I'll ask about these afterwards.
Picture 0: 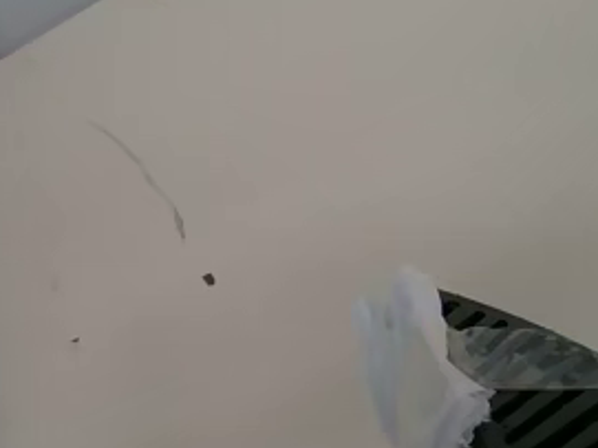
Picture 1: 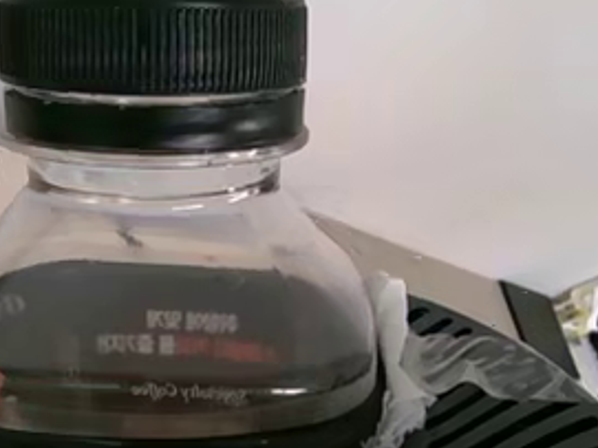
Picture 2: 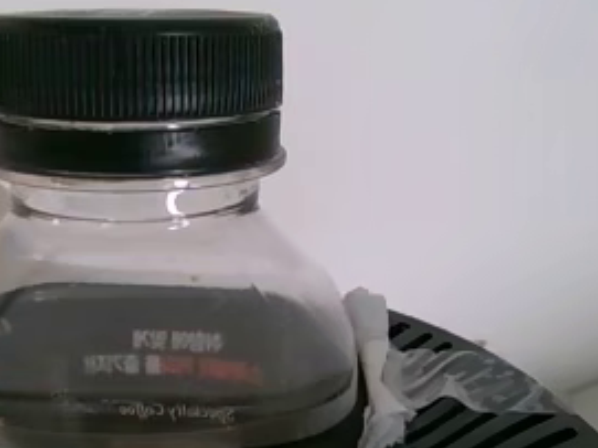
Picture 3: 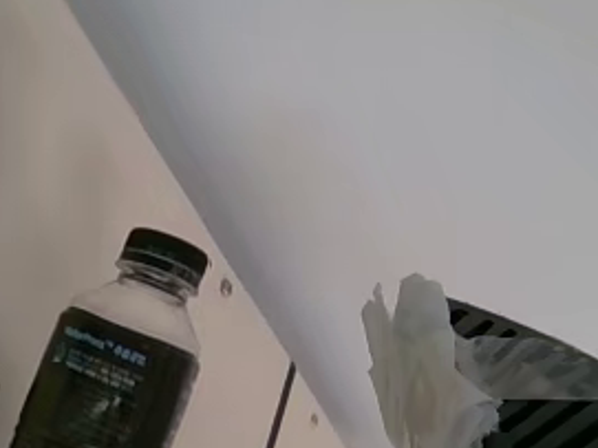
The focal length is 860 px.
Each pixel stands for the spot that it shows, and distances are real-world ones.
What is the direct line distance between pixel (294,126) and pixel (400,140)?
Approx. 7.2 centimetres
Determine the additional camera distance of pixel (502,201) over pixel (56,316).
Approx. 10.9 centimetres
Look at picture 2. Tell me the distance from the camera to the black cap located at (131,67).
Approx. 9.4 centimetres
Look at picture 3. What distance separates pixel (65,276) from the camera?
Approx. 50.0 centimetres
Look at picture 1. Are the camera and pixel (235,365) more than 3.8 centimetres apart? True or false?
True
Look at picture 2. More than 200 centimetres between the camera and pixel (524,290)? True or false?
False
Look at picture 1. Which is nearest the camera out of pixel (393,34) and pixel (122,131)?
Pixel (122,131)
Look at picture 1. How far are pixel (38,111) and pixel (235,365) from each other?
Approx. 3.6 centimetres
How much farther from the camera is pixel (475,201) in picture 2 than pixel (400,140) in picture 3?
63.6 centimetres
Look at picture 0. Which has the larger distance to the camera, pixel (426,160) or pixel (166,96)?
Pixel (166,96)
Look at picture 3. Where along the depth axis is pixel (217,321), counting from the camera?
Approx. 67.9 centimetres
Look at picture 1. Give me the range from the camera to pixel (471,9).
Approx. 78.0 centimetres
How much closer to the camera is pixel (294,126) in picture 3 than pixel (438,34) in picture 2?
27.0 centimetres
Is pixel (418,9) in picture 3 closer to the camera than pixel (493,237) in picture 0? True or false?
False
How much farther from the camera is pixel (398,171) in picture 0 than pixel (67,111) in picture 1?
23.9 centimetres
